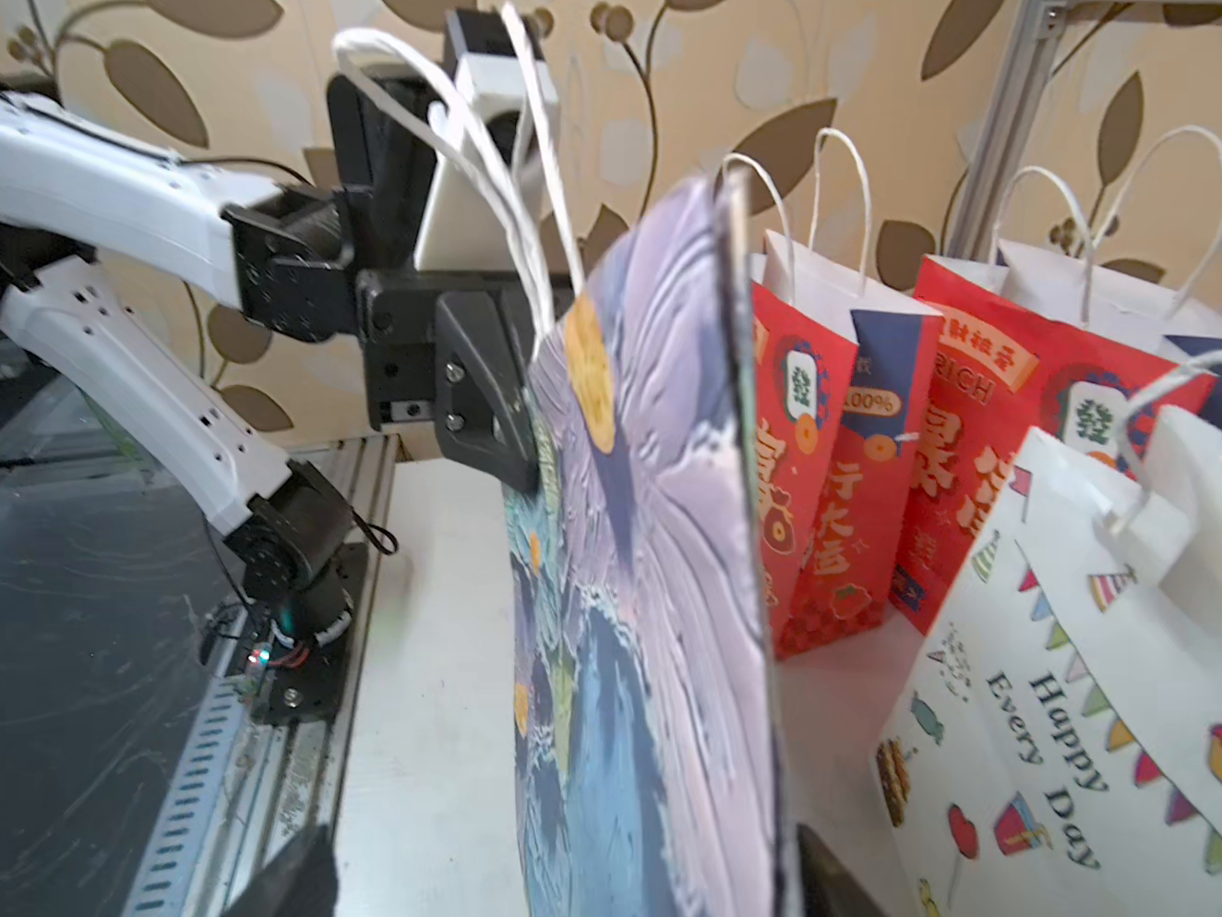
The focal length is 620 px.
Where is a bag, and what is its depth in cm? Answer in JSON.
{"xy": [1026, 370], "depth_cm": 40.3}
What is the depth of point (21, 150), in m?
0.32
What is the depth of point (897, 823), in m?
0.39
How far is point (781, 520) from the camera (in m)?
0.47
